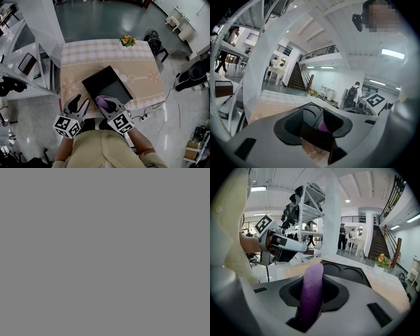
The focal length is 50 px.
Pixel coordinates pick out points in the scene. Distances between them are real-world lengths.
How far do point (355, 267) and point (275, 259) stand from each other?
328 millimetres

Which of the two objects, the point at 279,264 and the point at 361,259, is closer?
the point at 279,264

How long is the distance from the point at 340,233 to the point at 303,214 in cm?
230.1

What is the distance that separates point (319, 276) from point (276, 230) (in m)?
0.172

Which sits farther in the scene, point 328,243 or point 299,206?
point 328,243

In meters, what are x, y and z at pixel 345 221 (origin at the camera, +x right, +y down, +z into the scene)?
(3.293, -3.186, 4.481)

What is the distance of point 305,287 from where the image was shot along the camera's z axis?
0.231 feet

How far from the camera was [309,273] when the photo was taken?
8.4cm

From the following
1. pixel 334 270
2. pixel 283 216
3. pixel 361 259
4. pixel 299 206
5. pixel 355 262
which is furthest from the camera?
pixel 361 259

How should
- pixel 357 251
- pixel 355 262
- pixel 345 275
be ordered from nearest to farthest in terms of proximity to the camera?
pixel 345 275 → pixel 355 262 → pixel 357 251

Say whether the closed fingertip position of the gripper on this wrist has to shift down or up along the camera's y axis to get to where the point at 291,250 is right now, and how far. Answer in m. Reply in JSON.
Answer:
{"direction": "up", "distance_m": 0.054}

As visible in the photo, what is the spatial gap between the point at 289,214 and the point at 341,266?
0.971m

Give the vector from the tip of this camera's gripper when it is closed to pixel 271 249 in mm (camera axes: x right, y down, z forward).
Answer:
(-137, -55, 24)

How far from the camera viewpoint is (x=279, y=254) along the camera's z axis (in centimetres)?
16.6

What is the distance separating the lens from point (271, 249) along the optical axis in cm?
13.2

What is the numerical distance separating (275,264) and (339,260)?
182.0cm

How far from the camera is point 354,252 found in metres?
2.460

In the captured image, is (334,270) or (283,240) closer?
(283,240)

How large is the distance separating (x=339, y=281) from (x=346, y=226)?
6.120 metres

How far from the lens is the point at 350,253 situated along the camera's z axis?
226.8 centimetres

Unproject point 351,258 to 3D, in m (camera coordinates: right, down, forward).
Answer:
(1.476, 0.315, 1.761)

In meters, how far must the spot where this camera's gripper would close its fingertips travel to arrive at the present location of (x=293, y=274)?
0.181

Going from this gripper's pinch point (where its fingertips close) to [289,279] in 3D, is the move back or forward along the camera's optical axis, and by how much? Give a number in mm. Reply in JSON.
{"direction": "back", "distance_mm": 35}

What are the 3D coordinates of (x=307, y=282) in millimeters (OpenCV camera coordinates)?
(-12, 54, 73)

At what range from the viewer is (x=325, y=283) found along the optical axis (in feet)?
0.255

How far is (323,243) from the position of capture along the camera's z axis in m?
0.913

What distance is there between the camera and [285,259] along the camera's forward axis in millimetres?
176
